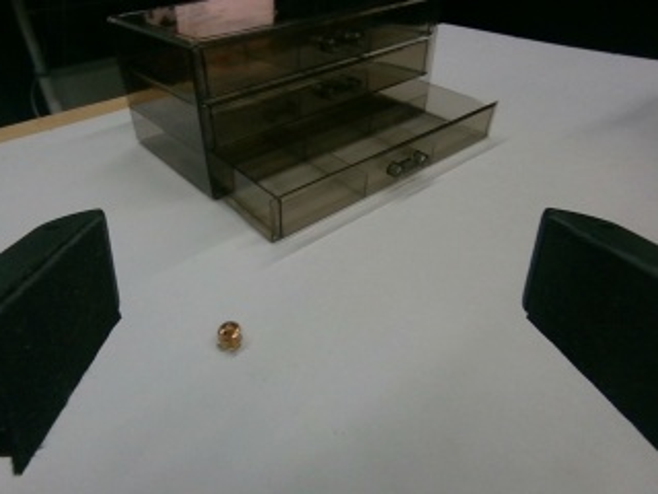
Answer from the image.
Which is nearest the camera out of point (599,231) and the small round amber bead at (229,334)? point (599,231)
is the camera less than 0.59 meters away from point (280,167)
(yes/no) yes
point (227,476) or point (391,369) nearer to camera point (227,476)
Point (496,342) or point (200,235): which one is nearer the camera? point (496,342)
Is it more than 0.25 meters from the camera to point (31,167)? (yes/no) yes
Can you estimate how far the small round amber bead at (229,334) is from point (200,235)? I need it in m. 0.10
